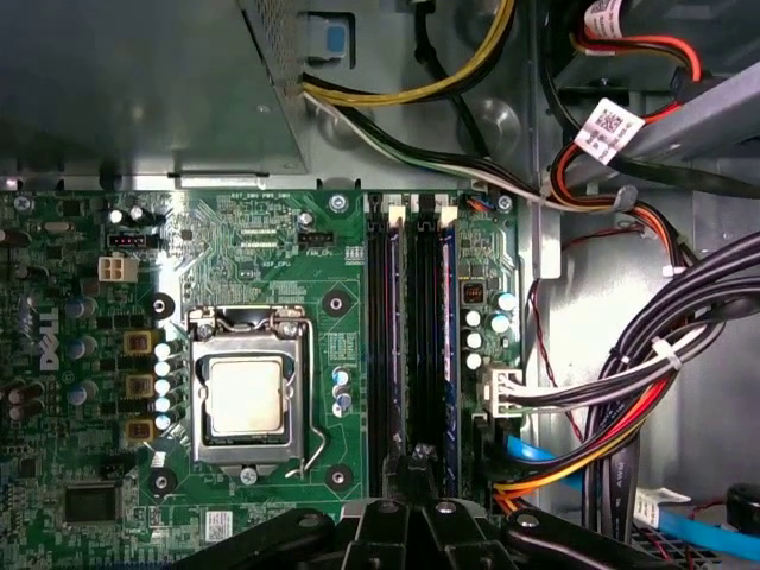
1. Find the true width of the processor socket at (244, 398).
Probably around 3.0 centimeters.
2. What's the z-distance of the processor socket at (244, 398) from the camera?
19.6 centimeters from the camera.
